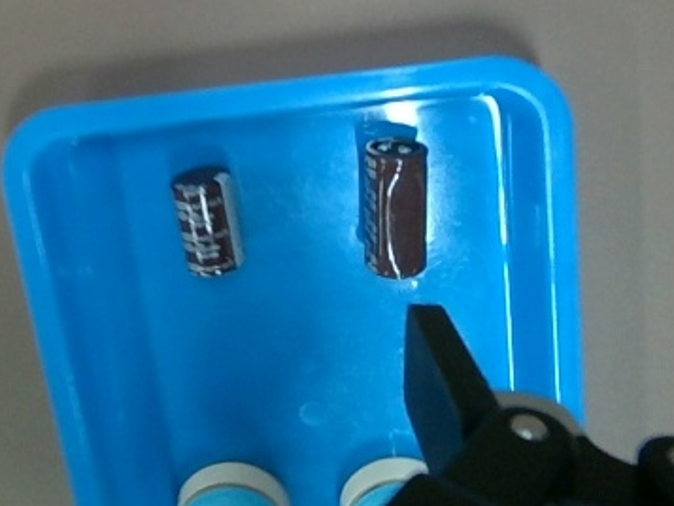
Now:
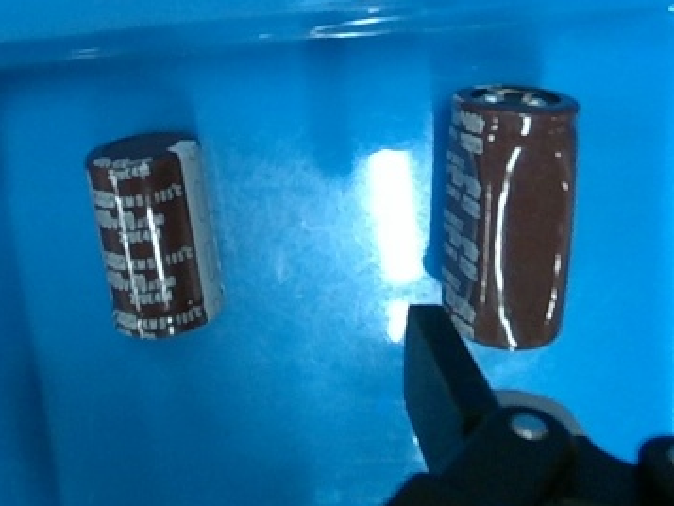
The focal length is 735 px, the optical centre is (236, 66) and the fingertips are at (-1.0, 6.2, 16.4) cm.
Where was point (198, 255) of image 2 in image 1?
[231, 233]
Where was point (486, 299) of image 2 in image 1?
[382, 253]
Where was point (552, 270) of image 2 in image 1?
[417, 237]
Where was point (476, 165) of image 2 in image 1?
[374, 185]
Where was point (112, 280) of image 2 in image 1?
[186, 246]
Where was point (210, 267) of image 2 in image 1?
[238, 238]
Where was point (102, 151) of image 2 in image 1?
[178, 180]
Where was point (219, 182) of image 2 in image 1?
[241, 191]
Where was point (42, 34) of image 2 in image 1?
[147, 125]
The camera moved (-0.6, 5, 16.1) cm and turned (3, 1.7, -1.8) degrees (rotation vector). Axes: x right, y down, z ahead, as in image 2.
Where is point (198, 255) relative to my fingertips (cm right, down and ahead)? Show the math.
Match in image 1: (231, 233)
Lens distortion: small
Corrected for the turn = (231, 233) rotated by (-3, -1.7, 1.8) degrees = (203, 274)
Disparity in y = 274 − 255 = 19 px
Pixels from centre = 274 − 66 = 208 px
Depth = (focal length × move down − pixels from centre × move ahead) ÷ disparity = (735 × 5 − 208 × 16.1) ÷ 19 = (3675 − 3348.8) ÷ 19 = 326.2 ÷ 19 = 17.2 cm
Right of the camera = (x − centre x) × depth ÷ focal length = (198 − 236) × 17.2 ÷ 735 = -0.9 cm
Down from the camera = (y − centre y) × depth ÷ focal length = (255 − 66) × 17.2 ÷ 735 = 4.4 cm
Offset = (right, down, depth) − fingertips = (-0.9, 4.4, 17.2) − (-1.0, 6.2, 16.4) = (0.1, -1.8, 0.8) cm
Between the fingers? maybe
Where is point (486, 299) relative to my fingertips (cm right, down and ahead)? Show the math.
Match in image 1: (382, 253)
Lens distortion: small
Corrected for the turn = (382, 253) rotated by (-3, -1.7, 1.8) degrees = (355, 298)
Disparity in x = 355 − 486 = -131 px
Pixels from centre = 355 − 236 = 119 px
Depth = (focal length × move right − pixels from centre × move ahead) ÷ disparity = (735 × (-0.6) − 119 × 16.1) ÷ (-131) = (-441 − 1915.9) ÷ (-131) = -2356.9 ÷ (-131) = 18.0 cm
Right of the camera = (x − centre x) × depth ÷ focal length = (486 − 236) × 18.0 ÷ 735 = 6.1 cm
Down from the camera = (y − centre y) × depth ÷ focal length = (299 − 66) × 18.0 ÷ 735 = 5.7 cm
Offset = (right, down, depth) − fingertips = (6.1, 5.7, 18.0) − (-1.0, 6.2, 16.4) = (7.1, -0.5, 1.6) cm
Between the fingers? no
